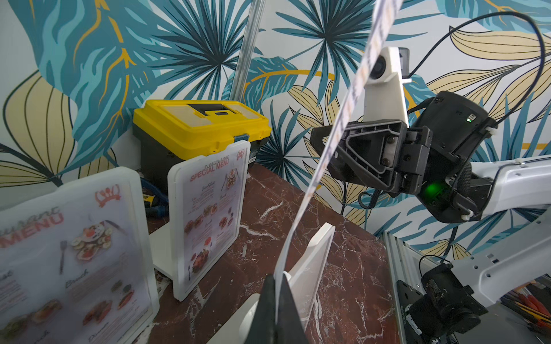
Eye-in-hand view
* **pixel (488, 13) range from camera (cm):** 45
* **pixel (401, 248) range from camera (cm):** 67
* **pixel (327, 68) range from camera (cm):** 63
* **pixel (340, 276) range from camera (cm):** 47
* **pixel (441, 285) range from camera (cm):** 38
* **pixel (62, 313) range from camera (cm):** 17
